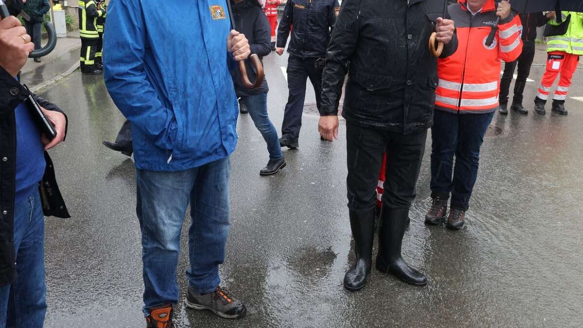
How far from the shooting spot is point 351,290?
3560 millimetres

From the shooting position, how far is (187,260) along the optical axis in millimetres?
3891

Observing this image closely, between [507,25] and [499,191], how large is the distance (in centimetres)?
183

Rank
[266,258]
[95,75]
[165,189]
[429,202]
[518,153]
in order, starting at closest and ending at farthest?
1. [165,189]
2. [266,258]
3. [429,202]
4. [518,153]
5. [95,75]

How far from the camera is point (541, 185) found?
5590 millimetres

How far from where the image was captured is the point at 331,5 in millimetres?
6400

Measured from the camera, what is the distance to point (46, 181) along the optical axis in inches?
85.7

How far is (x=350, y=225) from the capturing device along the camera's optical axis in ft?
14.4

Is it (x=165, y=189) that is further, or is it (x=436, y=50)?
(x=436, y=50)

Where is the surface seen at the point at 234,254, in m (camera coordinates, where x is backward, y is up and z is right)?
(-3.99, -0.62, -0.39)

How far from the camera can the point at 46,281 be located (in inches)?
141

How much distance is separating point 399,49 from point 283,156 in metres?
3.11

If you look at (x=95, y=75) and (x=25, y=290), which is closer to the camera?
(x=25, y=290)

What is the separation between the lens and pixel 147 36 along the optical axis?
2463mm

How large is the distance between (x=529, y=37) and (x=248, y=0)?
4800 millimetres

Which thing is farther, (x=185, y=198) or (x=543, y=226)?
(x=543, y=226)

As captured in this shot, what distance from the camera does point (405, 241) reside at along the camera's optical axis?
169 inches

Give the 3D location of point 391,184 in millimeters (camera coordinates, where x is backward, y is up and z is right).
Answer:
(-3622, -127, 621)

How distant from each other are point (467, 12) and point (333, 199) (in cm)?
190

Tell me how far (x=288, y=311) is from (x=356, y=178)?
89cm

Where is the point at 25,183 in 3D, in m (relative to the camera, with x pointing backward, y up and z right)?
(-1.96, -0.07, -0.92)

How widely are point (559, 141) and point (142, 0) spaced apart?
6.23 m

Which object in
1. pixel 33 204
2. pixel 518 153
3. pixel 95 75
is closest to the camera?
pixel 33 204
